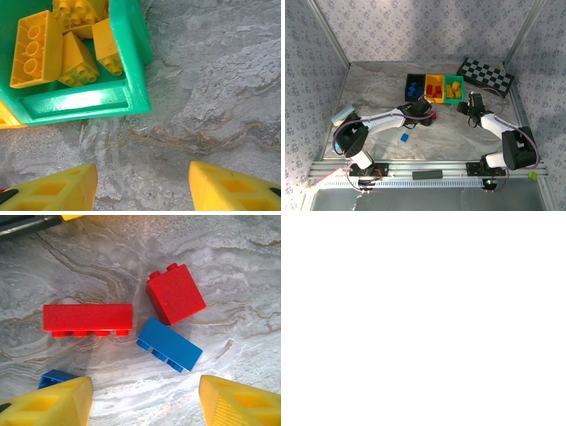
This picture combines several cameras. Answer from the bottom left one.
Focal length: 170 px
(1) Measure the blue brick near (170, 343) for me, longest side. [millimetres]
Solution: 47 mm
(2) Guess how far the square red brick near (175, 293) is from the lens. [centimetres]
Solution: 13.1 cm
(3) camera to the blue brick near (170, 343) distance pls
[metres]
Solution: 0.128 m
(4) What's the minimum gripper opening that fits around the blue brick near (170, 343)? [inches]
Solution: 0.9 in
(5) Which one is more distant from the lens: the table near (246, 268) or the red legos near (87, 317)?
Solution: The table
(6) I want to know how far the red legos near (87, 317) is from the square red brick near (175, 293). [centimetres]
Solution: 6.7 cm
